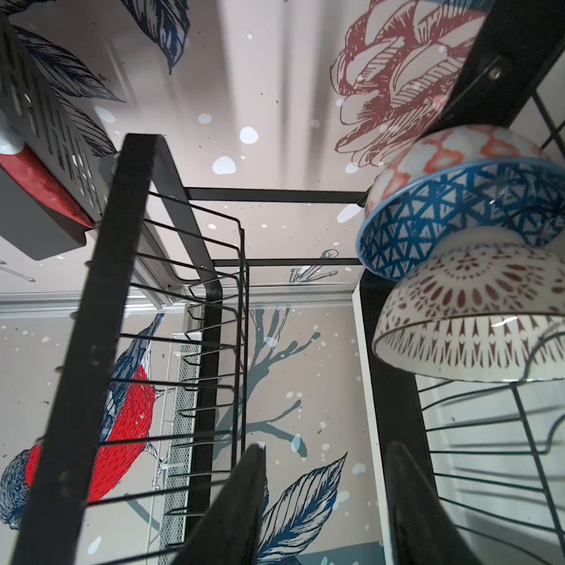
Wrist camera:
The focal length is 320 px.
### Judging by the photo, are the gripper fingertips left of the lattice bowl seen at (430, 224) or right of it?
Left

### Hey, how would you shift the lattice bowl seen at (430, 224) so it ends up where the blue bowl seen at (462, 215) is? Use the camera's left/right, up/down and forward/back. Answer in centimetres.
2.1 centimeters to the right; 0.5 centimeters up; 0.8 centimeters back

